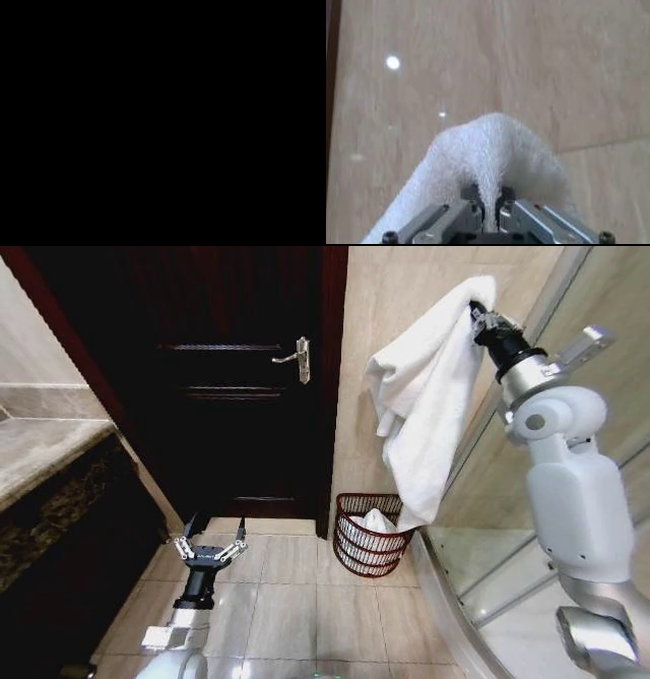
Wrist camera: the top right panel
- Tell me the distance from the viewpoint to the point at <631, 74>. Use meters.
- 0.373 meters
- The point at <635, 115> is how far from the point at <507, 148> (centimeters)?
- 22.0 centimeters
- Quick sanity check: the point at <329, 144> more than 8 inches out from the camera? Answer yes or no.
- Yes
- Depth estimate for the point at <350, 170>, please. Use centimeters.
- 42.8 centimeters
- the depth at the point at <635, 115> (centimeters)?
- 36.2 centimeters
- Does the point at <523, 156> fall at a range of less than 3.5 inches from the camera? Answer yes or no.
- No
